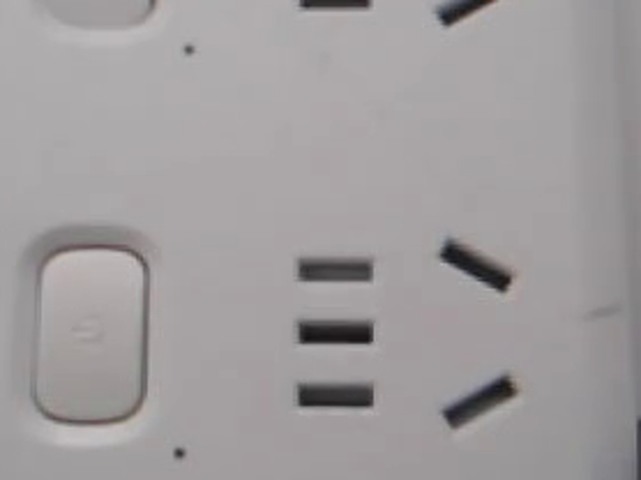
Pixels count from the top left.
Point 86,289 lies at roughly 0.112m from the camera.
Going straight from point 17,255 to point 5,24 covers 0.025m.
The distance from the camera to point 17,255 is 0.113m.
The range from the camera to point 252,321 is 0.112m.
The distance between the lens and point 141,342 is 0.111m.
